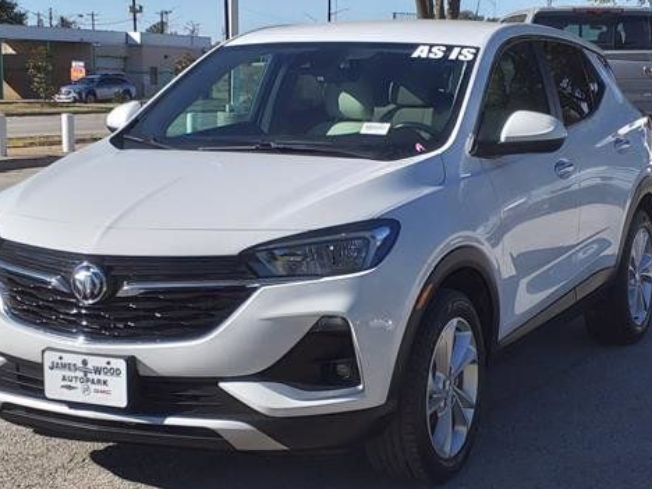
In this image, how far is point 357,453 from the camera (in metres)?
4.63

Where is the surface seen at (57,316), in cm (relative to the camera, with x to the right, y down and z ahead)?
(-94, 25, 383)

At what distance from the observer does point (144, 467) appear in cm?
455

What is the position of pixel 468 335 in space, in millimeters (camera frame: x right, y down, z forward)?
(575, 364, 4372)

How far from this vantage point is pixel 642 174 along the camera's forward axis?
647cm

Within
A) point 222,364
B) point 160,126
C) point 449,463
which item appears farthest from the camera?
point 160,126

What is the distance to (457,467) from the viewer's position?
171 inches

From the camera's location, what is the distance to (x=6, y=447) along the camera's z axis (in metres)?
4.76

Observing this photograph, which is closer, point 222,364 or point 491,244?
point 222,364

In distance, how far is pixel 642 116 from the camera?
22.5 ft

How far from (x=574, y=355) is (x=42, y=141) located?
67.0 feet

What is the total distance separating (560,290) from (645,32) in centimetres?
935

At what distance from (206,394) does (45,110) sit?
44.1m

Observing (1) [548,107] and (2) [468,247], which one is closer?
(2) [468,247]

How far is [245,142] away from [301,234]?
3.81 ft

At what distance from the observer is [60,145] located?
945 inches

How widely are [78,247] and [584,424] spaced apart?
8.50ft

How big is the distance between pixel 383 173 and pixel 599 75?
2706 mm

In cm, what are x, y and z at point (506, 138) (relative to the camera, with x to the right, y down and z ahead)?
(75, -44, 455)

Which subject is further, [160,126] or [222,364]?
[160,126]

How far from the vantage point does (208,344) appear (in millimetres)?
3631

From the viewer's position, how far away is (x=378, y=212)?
387 cm

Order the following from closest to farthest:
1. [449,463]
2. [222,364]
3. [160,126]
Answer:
[222,364] < [449,463] < [160,126]
